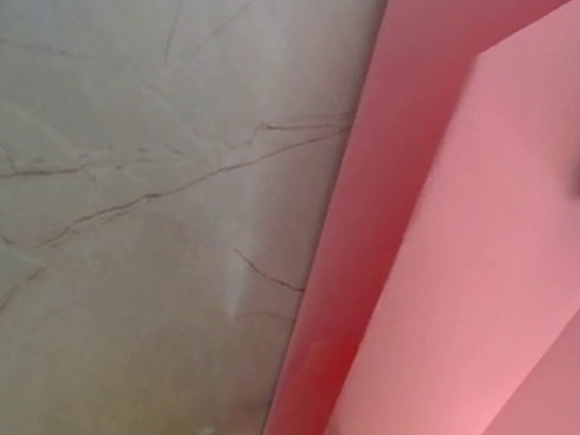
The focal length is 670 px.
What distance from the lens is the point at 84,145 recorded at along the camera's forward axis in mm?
76

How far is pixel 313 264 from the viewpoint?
0.098 m

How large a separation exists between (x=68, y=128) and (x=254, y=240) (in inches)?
1.16

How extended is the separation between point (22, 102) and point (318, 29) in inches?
1.51

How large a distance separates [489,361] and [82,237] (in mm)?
66

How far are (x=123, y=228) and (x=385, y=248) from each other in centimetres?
3.6

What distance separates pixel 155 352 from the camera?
0.290ft

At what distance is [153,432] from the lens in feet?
0.301

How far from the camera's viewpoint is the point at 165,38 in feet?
0.254

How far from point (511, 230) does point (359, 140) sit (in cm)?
2.5

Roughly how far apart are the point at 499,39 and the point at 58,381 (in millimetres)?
72

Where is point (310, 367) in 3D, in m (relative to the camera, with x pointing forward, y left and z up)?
(0.099, -0.003, -0.022)

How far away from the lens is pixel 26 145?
0.238 feet

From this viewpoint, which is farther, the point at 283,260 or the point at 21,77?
the point at 283,260

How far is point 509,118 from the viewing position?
8.8cm

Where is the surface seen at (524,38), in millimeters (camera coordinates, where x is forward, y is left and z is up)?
(85, -30, 23)

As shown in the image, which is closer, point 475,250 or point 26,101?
point 26,101

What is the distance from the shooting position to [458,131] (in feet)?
0.284

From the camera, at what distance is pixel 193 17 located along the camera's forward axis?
7.9cm

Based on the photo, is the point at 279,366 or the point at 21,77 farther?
the point at 279,366

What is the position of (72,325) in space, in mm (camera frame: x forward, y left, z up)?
(81, 27, -13)
